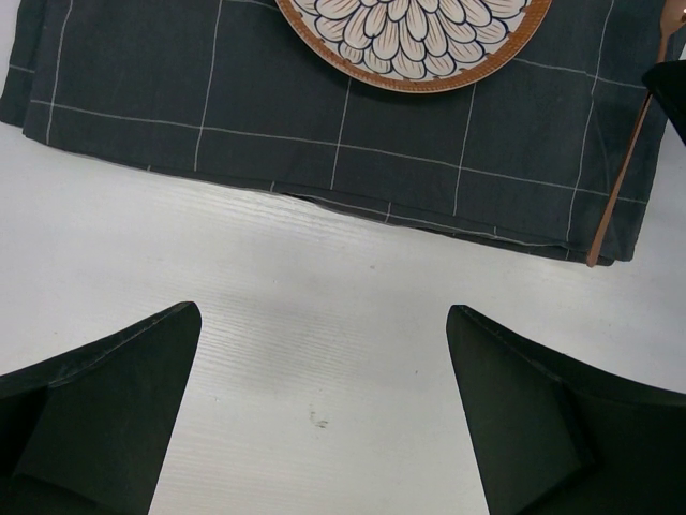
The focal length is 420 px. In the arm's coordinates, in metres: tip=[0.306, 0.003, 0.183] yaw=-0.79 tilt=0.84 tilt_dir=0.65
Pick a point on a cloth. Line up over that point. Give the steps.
Cloth: pixel (206, 90)
Going straight down, the gripper lands at: (298, 274)
Offset right in the picture ~ -0.065 m
Offset up in the picture ~ 0.129 m
Picture right, in the arm's axes = (cos(yaw), sin(yaw)) = (cos(-0.79), sin(-0.79)) = (0.704, -0.710)
Picture up, in the arm's axes = (-sin(yaw), cos(yaw)) = (0.710, 0.704)
Move = offset right * picture right + offset up * picture up = -0.065 * (0.704, -0.710) + 0.129 * (0.710, 0.704) = (0.046, 0.137) m
Target = tip + move = (0.306, 0.003) + (0.046, 0.137) = (0.352, 0.140) m
Length of the move = sqrt(0.046**2 + 0.137**2) = 0.145 m
Lined up before the move (within 0.02 m)? 0.145 >= 0.02, so no
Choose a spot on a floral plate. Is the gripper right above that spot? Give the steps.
Floral plate: pixel (401, 45)
Going straight down, the gripper lands at: (298, 274)
Offset right in the picture ~ 0.071 m
Offset up in the picture ~ 0.166 m
Picture right, in the arm's axes = (cos(yaw), sin(yaw)) = (cos(-0.79), sin(-0.79)) = (0.704, -0.710)
Picture up, in the arm's axes = (-sin(yaw), cos(yaw)) = (0.710, 0.704)
Move = offset right * picture right + offset up * picture up = 0.071 * (0.704, -0.710) + 0.166 * (0.710, 0.704) = (0.168, 0.066) m
Target = tip + move = (0.306, 0.003) + (0.168, 0.066) = (0.474, 0.069) m
Length of the move = sqrt(0.168**2 + 0.066**2) = 0.180 m
Lined up (within 0.02 m)? 0.180 >= 0.02, so no
